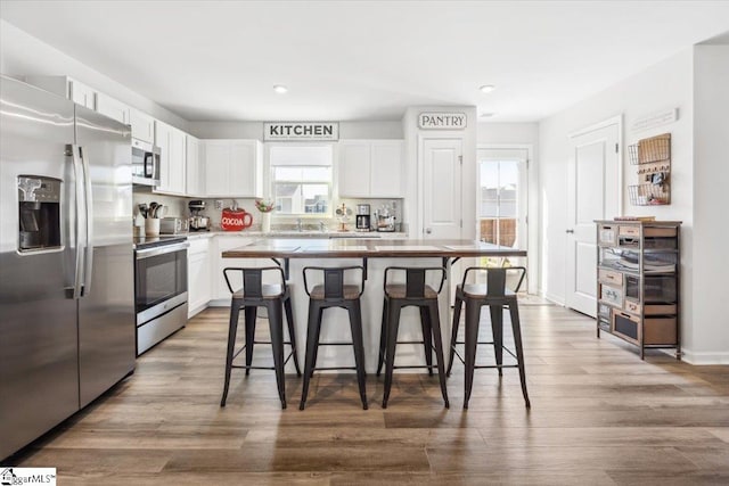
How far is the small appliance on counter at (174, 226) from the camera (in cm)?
473.0
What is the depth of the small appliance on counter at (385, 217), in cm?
589.1
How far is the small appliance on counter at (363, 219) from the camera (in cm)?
591.0
